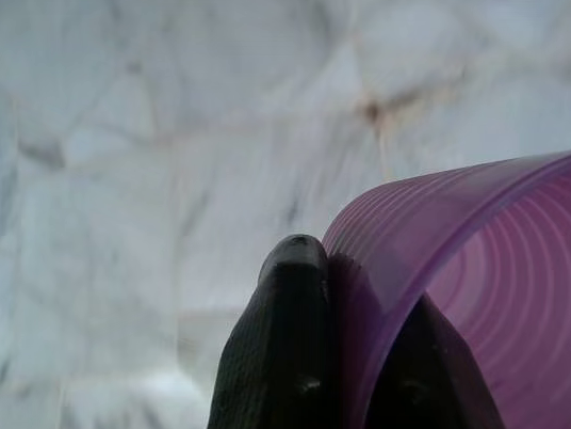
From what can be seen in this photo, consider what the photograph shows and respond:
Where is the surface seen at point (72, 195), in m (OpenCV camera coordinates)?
(-0.415, -0.036, 0.853)

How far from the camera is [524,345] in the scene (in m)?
0.118

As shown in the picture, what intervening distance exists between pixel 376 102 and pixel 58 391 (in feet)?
2.584

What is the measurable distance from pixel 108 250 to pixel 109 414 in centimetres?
29.6

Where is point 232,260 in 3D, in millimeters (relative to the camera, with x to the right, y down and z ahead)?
(-92, 83, 768)

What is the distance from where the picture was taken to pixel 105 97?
2.849ft

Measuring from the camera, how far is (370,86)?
77.3cm

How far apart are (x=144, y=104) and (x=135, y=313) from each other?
401mm

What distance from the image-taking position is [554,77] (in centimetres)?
74.9

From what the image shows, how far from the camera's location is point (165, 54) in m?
0.861

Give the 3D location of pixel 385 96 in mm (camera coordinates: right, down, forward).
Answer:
(179, -210, 763)

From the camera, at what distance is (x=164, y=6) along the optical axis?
2.882 feet

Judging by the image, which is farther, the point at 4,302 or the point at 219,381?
the point at 4,302

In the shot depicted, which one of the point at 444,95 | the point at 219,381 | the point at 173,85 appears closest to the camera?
the point at 219,381

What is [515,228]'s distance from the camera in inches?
4.65

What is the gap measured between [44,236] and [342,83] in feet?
2.116

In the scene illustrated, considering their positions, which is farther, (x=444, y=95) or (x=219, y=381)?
(x=444, y=95)

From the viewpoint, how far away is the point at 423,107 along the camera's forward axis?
29.33 inches

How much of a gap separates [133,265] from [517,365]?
0.778 metres

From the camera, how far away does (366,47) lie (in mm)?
794

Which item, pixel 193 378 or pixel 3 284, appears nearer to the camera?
pixel 193 378

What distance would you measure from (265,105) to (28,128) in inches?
19.53

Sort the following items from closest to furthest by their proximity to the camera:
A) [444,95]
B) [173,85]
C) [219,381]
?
[219,381] → [444,95] → [173,85]
